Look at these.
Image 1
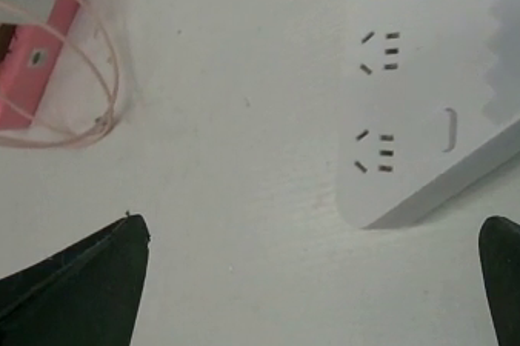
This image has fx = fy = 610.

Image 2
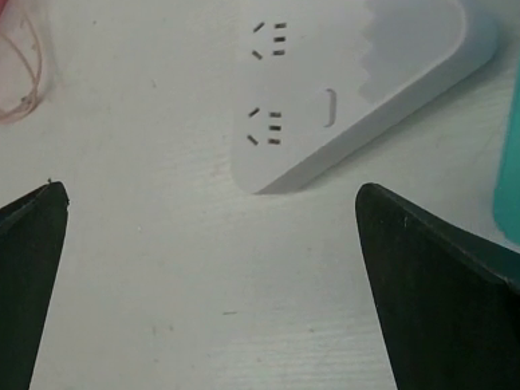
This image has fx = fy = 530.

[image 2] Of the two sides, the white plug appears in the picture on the right.
